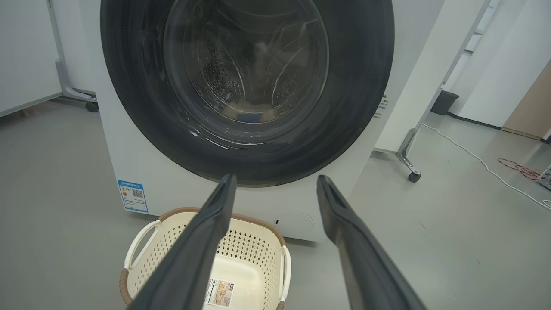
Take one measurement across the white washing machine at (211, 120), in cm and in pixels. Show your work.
True size ≈ 57.6 cm
Opposite edges: (101, 120), (385, 120)
Size in the image = 385 - 101 = 284 px
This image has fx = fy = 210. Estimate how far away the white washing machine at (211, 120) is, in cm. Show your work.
Distance = focal length * true size / size in the image = 210 * 57.6 / 284 = 42.6 cm
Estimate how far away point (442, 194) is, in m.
1.034
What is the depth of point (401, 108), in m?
1.059
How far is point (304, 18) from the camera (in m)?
0.335
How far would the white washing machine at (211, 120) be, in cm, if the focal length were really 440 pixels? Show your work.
Distance = focal length * true size / size in the image = 440 * 57.6 / 284 = 89.2 cm
